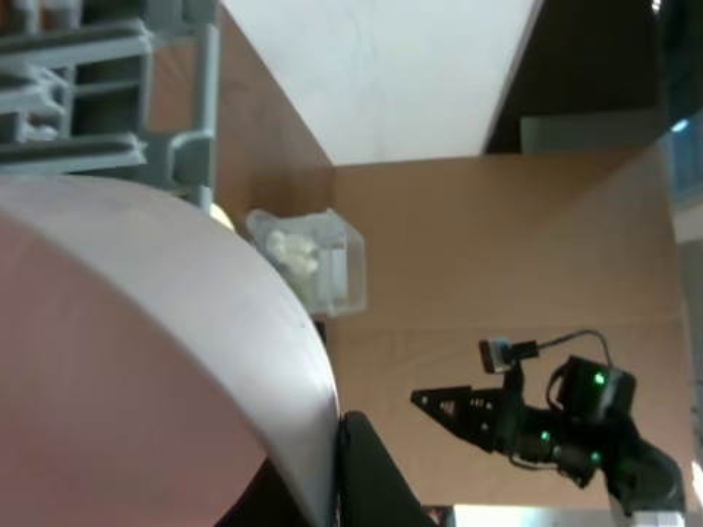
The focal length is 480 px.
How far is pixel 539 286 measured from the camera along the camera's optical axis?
45.33 inches

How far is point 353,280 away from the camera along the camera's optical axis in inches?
34.12

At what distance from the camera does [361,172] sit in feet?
3.972

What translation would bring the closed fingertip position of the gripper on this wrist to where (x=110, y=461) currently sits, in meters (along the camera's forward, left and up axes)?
(0.023, 0.056, -0.017)

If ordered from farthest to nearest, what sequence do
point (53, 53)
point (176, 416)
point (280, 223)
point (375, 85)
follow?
point (375, 85)
point (280, 223)
point (53, 53)
point (176, 416)

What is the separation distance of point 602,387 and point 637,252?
0.748 meters

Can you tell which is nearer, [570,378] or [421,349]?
[570,378]

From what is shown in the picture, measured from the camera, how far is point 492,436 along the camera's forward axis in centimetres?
48.9

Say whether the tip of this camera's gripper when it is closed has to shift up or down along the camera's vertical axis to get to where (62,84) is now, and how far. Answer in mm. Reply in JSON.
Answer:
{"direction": "up", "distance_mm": 134}

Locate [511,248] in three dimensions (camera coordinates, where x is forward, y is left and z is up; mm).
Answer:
(1164, -385, 37)

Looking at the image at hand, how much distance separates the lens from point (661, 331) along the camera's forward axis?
1.123 metres

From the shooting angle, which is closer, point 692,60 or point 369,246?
point 369,246

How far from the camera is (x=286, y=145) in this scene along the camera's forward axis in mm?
773

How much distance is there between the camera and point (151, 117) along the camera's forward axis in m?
0.383

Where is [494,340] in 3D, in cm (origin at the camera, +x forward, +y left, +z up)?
(57.0, -16.8, -9.1)

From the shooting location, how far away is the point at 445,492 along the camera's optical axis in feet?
3.681

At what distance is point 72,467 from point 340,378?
107.9cm

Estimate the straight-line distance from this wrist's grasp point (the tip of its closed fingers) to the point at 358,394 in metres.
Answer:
1.105

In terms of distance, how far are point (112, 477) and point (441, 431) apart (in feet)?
3.648

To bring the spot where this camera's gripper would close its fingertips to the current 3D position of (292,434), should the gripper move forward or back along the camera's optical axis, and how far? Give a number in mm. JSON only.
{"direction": "back", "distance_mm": 26}

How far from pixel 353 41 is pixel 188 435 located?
24.56 inches

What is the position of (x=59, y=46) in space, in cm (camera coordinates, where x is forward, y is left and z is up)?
(20.5, 13.1, 9.7)

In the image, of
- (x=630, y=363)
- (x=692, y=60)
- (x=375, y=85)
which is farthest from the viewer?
(x=692, y=60)

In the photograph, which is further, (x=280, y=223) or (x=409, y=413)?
(x=409, y=413)

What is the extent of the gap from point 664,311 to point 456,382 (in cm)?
50.6

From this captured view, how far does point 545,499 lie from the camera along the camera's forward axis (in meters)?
1.102

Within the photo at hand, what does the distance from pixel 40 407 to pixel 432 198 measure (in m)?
1.128
